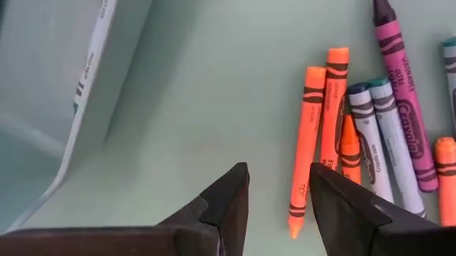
how much do we translate the arm in the plane perpendicular to the gripper's axis to target the magenta crayon at pixel 389,35
right by 4.6 centimetres and up by 5.6 centimetres

how much do we translate the arm in the plane perpendicular to the gripper's axis to target the orange crayon at pixel 314,76
right by 1.7 centimetres and up by 3.9 centimetres

What depth does the camera see the orange crayon at pixel 314,76 at?
11.6 centimetres

